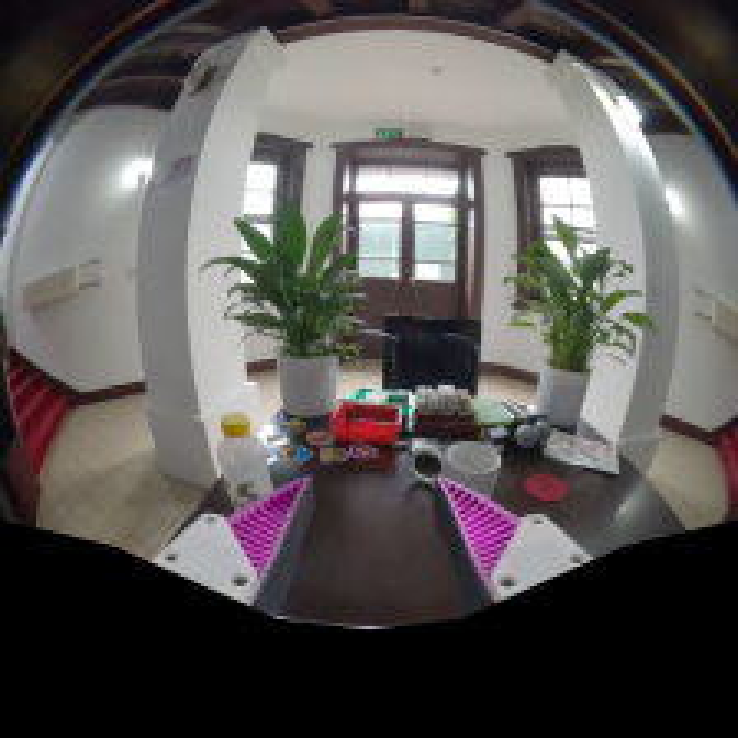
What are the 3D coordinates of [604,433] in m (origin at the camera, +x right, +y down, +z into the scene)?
(1.214, 0.338, 1.080)

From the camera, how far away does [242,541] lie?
0.083m

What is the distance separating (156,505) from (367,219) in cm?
380.1

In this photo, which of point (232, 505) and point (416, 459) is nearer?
point (232, 505)

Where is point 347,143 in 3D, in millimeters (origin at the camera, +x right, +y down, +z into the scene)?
(-286, -2850, 2810)

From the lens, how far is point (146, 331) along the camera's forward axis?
3.732ft

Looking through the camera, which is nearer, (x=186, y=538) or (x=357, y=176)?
(x=186, y=538)

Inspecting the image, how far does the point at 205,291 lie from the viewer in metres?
1.186

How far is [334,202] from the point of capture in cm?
313.0

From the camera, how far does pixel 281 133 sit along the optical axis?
2.790 metres

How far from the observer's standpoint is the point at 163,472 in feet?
4.575

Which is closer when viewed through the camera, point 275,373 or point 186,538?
point 186,538

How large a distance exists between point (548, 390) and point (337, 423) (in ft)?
1.800

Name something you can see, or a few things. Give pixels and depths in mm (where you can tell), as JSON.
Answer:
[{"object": "white cup", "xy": [426, 462]}, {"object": "dark table", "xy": [370, 561], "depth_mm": 309}, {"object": "dark kettle-like vessel", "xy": [528, 429], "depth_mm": 535}, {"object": "white container", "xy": [242, 472], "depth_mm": 322}, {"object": "white pot", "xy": [308, 387], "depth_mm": 695}, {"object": "tall leafy plant", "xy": [301, 291]}]

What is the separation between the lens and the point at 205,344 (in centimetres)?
123.7

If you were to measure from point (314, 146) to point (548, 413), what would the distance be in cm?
395.7

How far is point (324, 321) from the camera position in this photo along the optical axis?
2.304 ft

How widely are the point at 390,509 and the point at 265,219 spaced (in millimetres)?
3840
